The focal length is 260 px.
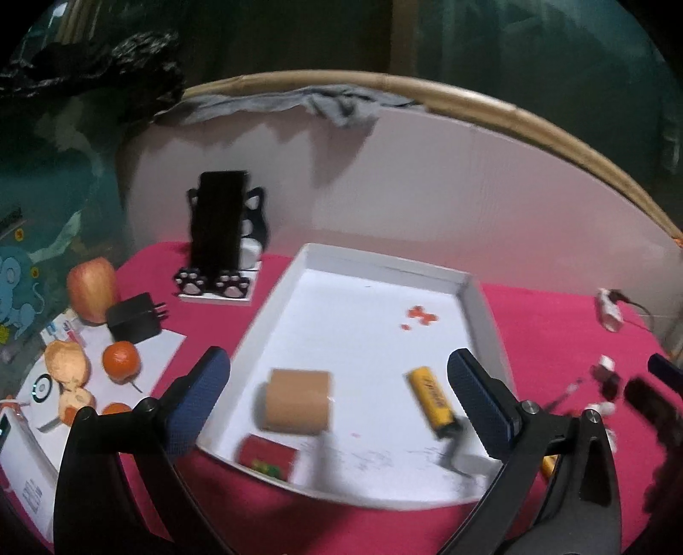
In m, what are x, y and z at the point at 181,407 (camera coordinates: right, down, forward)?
(-0.049, 0.040, 0.065)

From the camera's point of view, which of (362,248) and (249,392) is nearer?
(249,392)

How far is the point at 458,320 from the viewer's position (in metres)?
0.328

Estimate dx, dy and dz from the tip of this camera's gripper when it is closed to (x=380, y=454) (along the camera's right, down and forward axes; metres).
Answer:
(0.036, 0.109, 0.050)

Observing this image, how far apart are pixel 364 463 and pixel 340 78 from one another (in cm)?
44.5

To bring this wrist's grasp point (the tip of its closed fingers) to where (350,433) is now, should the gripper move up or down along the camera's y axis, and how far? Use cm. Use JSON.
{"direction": "down", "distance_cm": 9.6}

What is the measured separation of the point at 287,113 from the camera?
30.1 centimetres

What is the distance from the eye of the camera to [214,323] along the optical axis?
0.285 metres

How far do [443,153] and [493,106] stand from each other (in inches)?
5.11

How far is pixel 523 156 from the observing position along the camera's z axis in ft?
0.960

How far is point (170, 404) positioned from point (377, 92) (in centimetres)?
38.6

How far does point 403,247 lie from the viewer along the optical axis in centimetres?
39.6

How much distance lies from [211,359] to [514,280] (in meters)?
0.488

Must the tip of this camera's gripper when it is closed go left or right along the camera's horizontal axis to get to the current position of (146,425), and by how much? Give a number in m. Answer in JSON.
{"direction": "left", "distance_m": 0.055}

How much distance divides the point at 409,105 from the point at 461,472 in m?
0.433

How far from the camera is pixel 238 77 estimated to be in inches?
11.43

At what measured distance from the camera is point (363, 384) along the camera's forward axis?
241 millimetres

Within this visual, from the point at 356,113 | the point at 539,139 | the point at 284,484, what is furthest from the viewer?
the point at 539,139

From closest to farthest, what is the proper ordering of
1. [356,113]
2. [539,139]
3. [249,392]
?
[249,392], [356,113], [539,139]

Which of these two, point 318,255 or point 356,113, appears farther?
point 318,255

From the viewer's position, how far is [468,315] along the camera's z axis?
1.070 ft

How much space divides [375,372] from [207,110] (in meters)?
0.411

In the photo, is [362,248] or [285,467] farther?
[362,248]

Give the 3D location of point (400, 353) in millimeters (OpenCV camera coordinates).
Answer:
(69, 81, 277)

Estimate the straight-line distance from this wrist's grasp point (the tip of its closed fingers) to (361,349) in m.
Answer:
0.154

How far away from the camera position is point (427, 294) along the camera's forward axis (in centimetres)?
37.1

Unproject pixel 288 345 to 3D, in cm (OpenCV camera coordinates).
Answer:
(-5.3, 7.0, 27.3)
